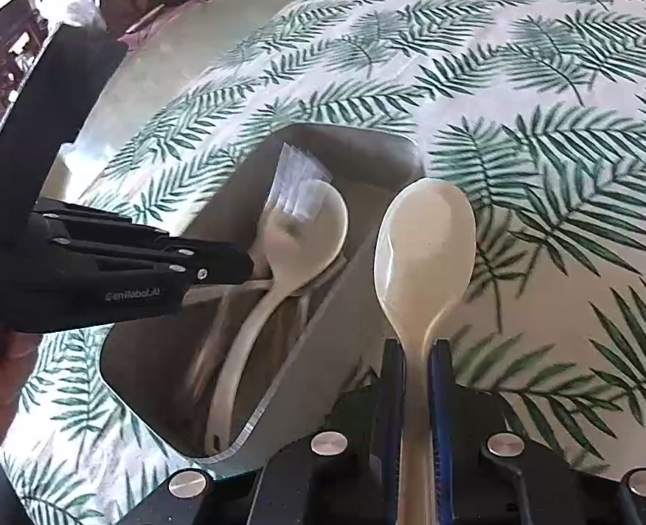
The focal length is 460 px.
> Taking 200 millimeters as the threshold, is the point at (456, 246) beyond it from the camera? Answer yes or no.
no
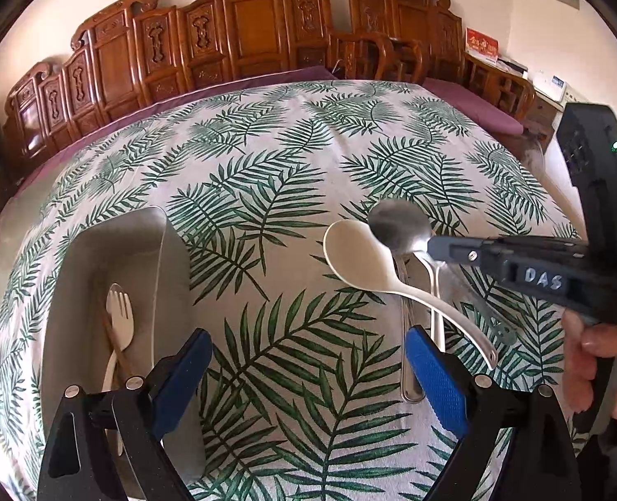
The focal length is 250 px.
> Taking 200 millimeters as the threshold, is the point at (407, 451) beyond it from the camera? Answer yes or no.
no
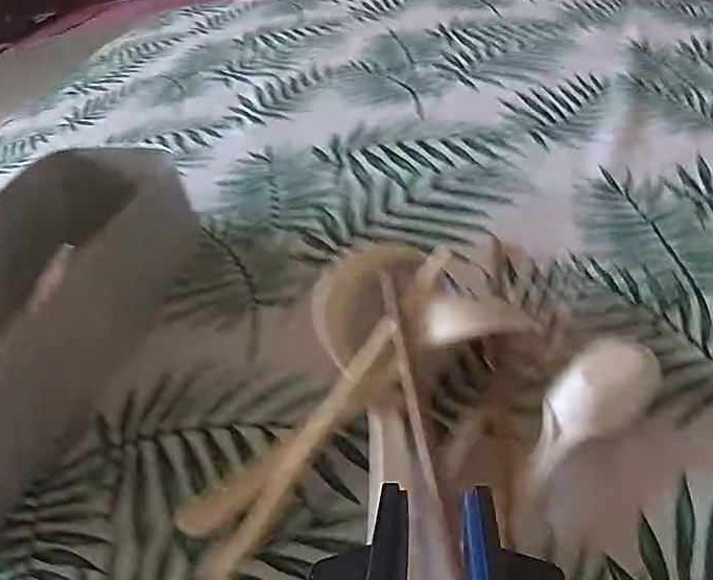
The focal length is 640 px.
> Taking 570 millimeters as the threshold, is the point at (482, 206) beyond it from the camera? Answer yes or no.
no
